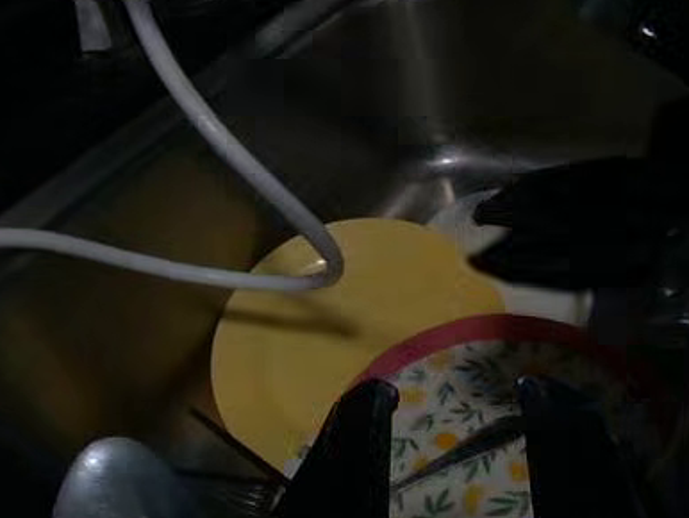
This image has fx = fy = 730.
camera to the surface at x=147, y=161 distance pls
[centimetres] Reply in plain English. Around 47.1 centimetres.
Estimate the distance from the camera to the surface at x=216, y=431. [centimetres] Reply in plain English. It's roughly 50.3 centimetres from the lens.
Tell me the distance between the camera and the surface at x=83, y=209. [centimetres] Reply in plain English. Estimated at 44.0 centimetres.
How far off is the surface at x=509, y=97 from whoever took this picture in centimetres? Reply in plain English. Looks like 63.3 centimetres.
Quick one: depth of the surface at x=484, y=183 in centimetres? Reply in plain English. It's 65.0 centimetres away.
